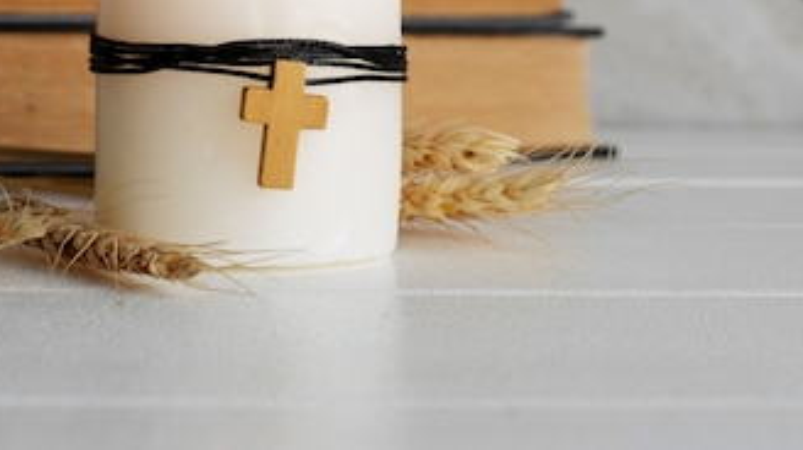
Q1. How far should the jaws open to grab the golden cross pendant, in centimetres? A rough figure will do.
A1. 2

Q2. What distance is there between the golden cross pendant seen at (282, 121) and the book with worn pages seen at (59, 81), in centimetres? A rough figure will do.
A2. 21

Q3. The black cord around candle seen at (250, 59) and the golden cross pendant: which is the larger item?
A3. black cord around candle

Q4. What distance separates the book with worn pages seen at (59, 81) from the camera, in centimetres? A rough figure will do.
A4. 81

